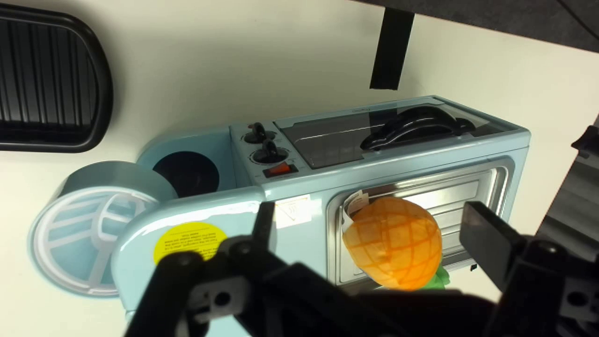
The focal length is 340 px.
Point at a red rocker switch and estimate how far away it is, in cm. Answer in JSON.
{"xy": [280, 169], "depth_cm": 32.9}
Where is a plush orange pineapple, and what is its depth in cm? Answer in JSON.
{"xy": [393, 243], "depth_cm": 30.3}
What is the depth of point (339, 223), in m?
0.34
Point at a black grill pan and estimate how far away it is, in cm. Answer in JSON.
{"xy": [47, 84], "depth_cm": 39.7}
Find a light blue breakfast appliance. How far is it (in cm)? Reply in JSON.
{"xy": [299, 255], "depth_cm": 34.2}
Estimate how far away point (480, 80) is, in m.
0.57
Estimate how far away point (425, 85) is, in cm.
54.3
